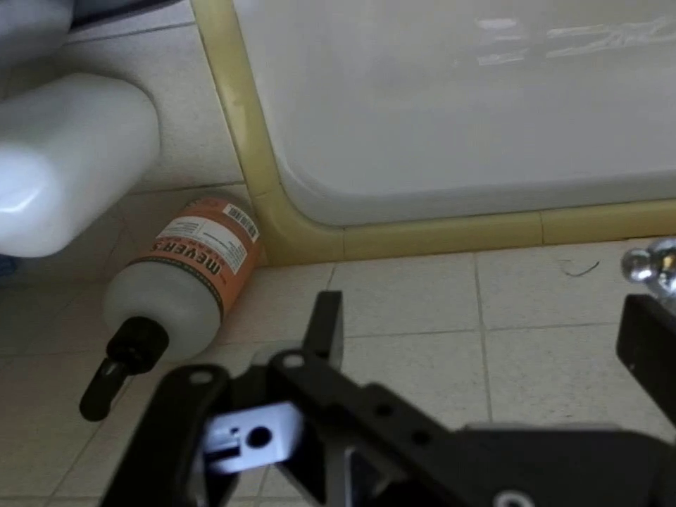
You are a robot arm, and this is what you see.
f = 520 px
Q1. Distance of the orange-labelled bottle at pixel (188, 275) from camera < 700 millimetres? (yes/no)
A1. Yes

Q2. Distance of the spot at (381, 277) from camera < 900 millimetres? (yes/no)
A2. Yes

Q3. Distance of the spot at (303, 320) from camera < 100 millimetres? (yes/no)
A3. No

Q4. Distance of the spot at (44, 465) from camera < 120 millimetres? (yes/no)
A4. No

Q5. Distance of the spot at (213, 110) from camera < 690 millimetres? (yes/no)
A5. Yes

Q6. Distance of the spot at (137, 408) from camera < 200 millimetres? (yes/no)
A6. No

